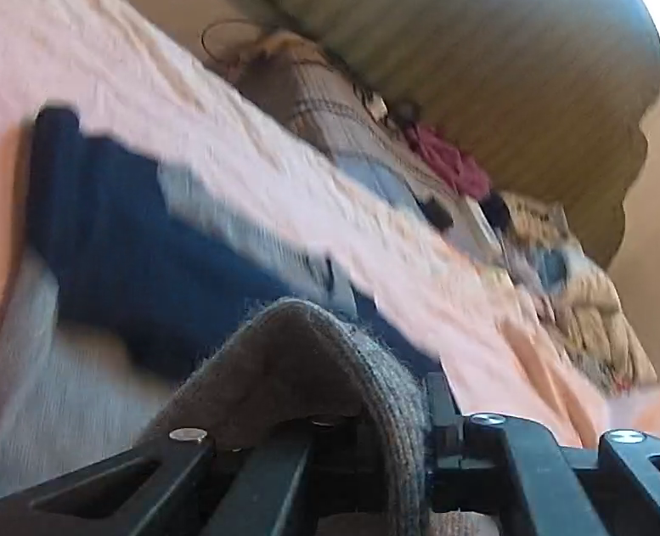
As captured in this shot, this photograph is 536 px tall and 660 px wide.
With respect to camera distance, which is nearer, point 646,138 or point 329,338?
point 329,338

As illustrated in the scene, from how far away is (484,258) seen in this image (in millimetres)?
1284

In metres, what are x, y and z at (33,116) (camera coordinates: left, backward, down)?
(0.187, -0.358, -0.091)

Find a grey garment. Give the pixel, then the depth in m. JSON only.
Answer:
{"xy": [59, 393], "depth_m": 0.245}

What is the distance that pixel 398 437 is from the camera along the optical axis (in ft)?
0.318

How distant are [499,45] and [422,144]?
0.348m

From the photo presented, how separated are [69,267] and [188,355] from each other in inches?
2.95

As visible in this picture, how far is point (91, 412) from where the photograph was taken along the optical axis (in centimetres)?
25.4

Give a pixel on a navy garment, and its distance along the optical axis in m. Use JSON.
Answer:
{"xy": [135, 249], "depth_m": 0.332}

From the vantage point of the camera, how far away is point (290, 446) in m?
0.094

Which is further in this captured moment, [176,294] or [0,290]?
[176,294]

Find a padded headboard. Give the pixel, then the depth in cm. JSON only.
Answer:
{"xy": [458, 11], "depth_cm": 148.3}

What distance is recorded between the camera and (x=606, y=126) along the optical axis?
1.886 m

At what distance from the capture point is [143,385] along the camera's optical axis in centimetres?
29.1

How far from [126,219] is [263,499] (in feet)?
0.951

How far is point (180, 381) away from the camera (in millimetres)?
310

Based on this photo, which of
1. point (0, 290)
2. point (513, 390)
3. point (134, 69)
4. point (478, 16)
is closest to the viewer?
point (0, 290)

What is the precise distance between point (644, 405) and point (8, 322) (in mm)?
978

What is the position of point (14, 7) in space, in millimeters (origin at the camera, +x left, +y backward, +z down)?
(249, -417, -194)

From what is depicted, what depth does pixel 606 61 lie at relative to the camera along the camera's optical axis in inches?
66.94
